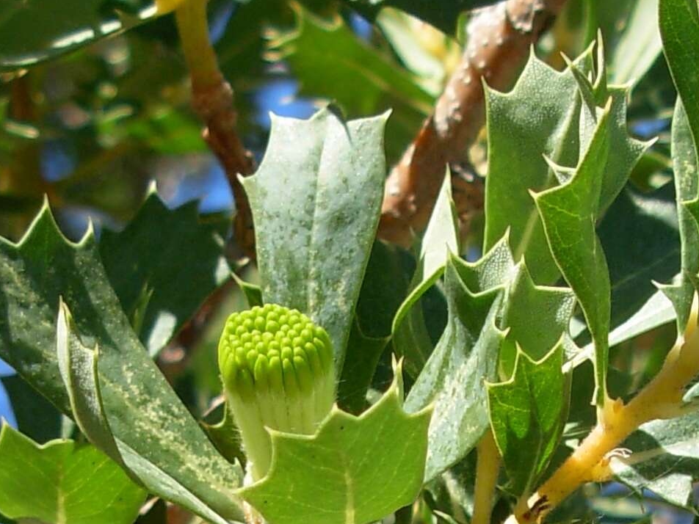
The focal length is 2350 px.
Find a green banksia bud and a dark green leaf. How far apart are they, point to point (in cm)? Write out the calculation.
Green banksia bud: pixel (274, 375), depth ≈ 39.4 cm
Dark green leaf: pixel (316, 214), depth ≈ 42.2 cm
Difference across the image ≈ 2.8 cm
Depth difference = 42.2 − 39.4 = 2.8 cm
Straight-line distance = √(difference across the image² + depth difference²) = √(2.8² + 2.8²) = 4.0 cm
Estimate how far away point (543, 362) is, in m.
0.392
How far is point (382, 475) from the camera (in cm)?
37.3
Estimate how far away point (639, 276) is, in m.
0.459
